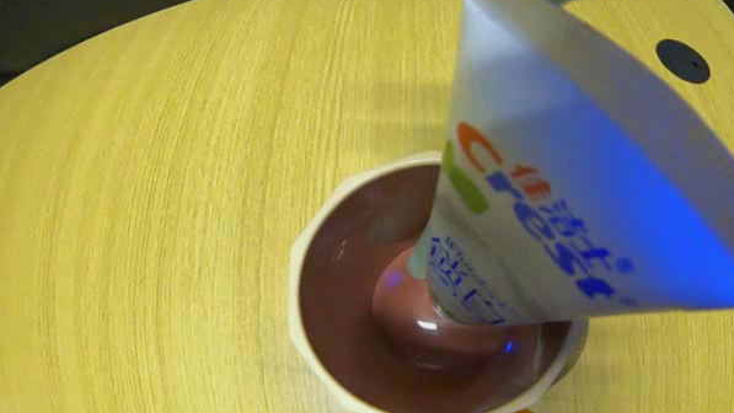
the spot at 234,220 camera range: 29.1 centimetres
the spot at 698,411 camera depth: 16.6 centimetres
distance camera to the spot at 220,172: 30.0 centimetres
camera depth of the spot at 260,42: 29.9 centimetres
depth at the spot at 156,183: 31.1 centimetres
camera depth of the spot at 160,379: 25.5 centimetres
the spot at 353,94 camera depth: 28.7 centimetres
